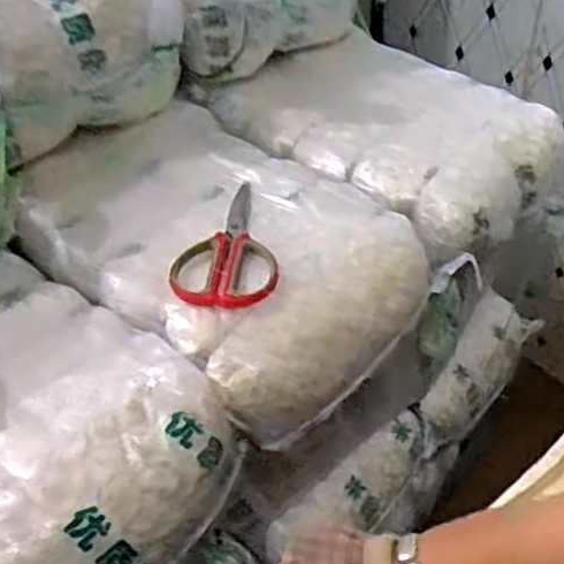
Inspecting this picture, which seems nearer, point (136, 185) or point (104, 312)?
point (104, 312)

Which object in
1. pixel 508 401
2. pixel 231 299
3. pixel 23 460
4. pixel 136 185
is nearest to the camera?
pixel 23 460

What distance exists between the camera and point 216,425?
707 millimetres

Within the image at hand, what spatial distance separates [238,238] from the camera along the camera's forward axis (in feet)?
2.649

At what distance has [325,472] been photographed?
102.5cm

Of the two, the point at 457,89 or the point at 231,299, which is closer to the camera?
the point at 231,299

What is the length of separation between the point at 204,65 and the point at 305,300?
37.1 centimetres

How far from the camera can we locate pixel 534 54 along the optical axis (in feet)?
4.424

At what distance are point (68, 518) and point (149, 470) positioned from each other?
6.9 cm

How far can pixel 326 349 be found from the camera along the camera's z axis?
2.520 ft

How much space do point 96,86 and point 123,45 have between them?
52mm

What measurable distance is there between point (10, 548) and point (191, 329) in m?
0.228

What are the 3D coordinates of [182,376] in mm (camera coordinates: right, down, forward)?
(-83, 82, 713)

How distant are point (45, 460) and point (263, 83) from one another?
1.958 ft

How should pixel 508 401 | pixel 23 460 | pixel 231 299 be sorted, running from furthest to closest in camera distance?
pixel 508 401 → pixel 231 299 → pixel 23 460

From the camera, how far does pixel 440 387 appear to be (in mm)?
1110

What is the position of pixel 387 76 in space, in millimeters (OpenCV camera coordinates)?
(130, -247, 1022)

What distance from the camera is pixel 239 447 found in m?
0.750

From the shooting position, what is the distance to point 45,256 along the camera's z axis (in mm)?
861

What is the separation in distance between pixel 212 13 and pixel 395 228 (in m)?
0.334

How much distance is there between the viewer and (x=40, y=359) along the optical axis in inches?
29.43

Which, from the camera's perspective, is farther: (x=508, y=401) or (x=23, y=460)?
(x=508, y=401)

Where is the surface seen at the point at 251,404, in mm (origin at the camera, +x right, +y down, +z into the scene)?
(-26, 110, 741)
